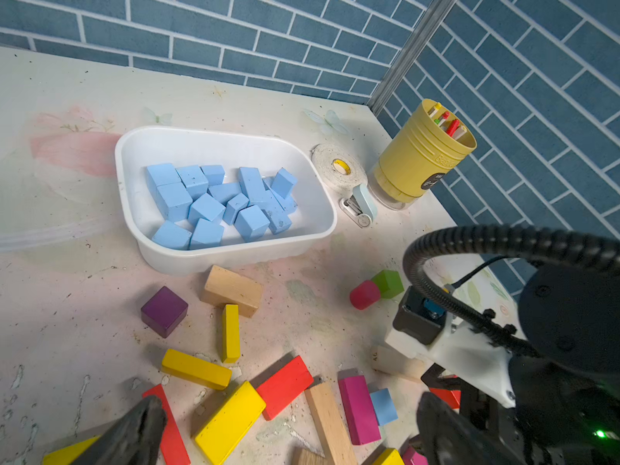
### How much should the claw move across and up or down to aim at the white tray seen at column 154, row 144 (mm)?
Left by 155 mm and up by 53 mm

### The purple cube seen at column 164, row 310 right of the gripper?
No

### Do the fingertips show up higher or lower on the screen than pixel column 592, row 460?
Higher

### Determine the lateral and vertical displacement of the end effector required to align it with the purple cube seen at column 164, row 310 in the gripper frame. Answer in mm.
Left by 113 mm and down by 66 mm

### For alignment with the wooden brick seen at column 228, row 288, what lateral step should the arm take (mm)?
Left by 63 mm

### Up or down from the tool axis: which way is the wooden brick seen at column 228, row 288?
Down

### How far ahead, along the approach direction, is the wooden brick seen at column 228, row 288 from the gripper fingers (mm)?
163 mm

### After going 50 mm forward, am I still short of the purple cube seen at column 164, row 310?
Yes

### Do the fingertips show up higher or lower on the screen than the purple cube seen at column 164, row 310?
Lower

